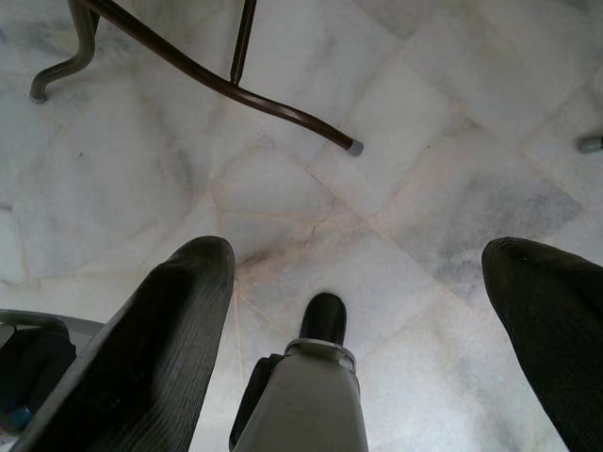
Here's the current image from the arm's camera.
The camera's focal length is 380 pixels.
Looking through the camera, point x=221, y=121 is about 700mm away.
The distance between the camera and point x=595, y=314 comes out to 64mm.
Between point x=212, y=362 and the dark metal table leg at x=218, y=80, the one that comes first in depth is point x=212, y=362.
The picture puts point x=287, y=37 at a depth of 706mm.
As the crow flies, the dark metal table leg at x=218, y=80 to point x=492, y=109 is 469mm.
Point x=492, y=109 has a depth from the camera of 661mm.
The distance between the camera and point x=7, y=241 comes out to 736mm.
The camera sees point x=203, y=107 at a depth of 707mm.
